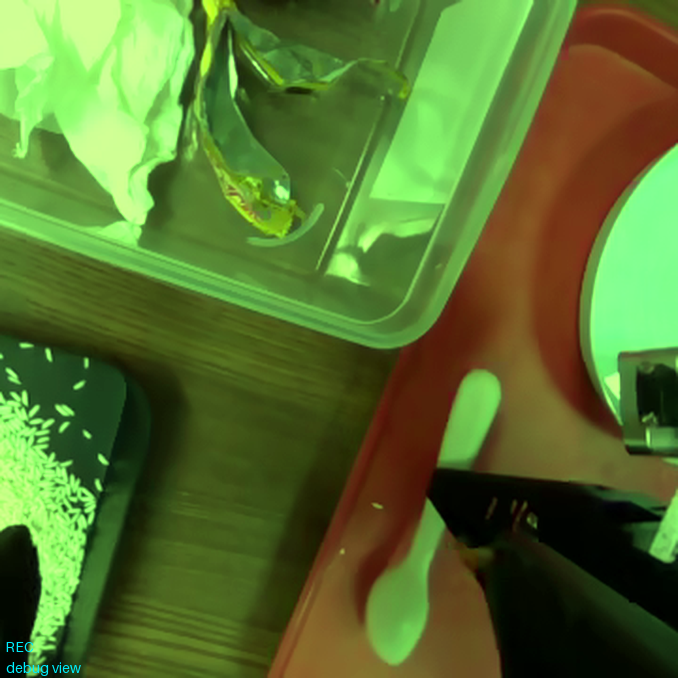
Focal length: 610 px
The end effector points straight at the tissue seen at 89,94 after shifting 3 inches to the left and 2 inches up.
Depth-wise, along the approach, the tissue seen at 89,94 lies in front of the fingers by 7 inches.
